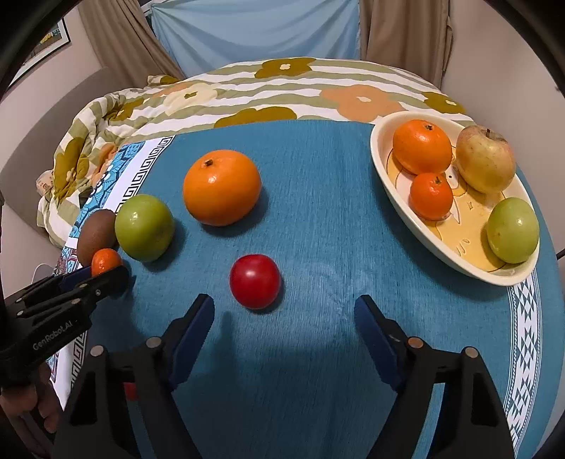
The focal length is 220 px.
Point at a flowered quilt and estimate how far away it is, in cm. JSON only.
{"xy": [283, 88], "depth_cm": 64.5}
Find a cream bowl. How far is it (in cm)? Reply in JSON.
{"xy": [396, 192], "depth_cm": 12.4}
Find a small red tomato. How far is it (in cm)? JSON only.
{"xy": [255, 281], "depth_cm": 11.9}
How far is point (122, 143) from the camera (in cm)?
67.8
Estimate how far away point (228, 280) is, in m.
0.15
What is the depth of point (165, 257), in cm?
16.2
